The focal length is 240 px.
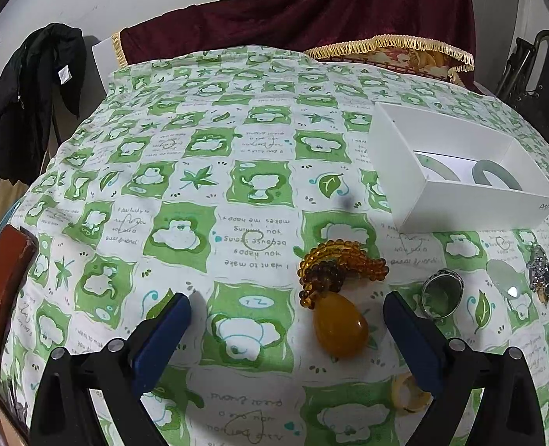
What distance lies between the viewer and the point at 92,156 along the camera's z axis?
0.21 meters

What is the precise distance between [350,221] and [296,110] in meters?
0.15

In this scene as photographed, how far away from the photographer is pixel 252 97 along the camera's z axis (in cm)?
25.6

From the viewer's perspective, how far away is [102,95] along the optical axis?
41.3 centimetres

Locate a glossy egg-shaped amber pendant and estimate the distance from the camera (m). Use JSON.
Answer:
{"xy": [340, 327], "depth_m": 0.094}

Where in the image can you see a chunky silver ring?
(441, 294)

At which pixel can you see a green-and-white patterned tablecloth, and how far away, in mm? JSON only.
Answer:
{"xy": [169, 196], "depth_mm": 159}

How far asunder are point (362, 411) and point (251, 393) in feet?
0.17

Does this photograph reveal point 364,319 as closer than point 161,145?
Yes

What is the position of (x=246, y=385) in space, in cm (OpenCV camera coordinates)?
(-1.4, 7.2, 8.8)

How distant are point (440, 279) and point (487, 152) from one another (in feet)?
0.59

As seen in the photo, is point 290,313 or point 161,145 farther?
point 161,145

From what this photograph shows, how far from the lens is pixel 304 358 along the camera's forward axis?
96 mm

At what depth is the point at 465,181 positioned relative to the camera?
165 mm

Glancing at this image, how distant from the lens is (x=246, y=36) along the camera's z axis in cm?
31.3

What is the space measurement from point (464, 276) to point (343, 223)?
0.291 ft

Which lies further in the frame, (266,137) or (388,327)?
(266,137)

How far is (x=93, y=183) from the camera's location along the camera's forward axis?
177 millimetres

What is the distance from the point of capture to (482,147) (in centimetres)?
16.9

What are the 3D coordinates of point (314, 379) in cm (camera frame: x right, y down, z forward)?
(1.7, 7.0, 8.9)
